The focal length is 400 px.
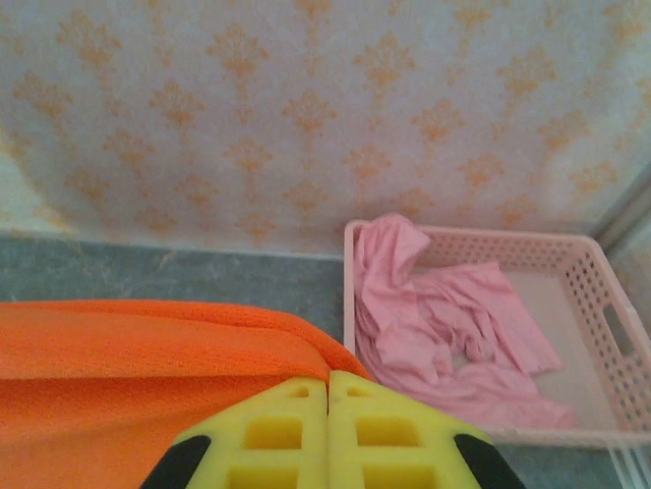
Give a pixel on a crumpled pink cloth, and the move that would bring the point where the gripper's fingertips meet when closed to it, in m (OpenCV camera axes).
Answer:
(437, 326), offset (0.136, 0.072, 0.407)

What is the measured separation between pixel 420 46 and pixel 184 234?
402 millimetres

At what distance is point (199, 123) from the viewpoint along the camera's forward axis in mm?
442

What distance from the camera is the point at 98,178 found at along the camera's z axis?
1.655 feet

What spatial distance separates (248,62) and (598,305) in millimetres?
508

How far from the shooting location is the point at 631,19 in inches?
13.61

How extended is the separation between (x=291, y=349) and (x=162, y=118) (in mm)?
416

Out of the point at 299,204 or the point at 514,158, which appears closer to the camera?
the point at 514,158

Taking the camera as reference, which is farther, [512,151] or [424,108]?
[512,151]

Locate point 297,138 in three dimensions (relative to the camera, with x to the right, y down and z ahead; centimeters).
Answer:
(-3.7, -11.8, 45.5)

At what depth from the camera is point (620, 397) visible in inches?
17.81

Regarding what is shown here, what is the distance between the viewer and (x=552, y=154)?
461mm

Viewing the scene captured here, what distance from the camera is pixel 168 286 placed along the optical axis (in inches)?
21.15

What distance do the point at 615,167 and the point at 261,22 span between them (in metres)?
0.434

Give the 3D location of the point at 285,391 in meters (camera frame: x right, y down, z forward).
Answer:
(-0.009, 0.030, 0.079)

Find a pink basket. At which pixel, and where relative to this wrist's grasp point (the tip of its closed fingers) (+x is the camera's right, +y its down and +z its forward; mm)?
(595, 290), offset (344, 29, 417)

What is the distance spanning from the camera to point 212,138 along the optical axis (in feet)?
1.498

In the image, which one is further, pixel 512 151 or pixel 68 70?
pixel 512 151

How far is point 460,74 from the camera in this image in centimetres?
39.2
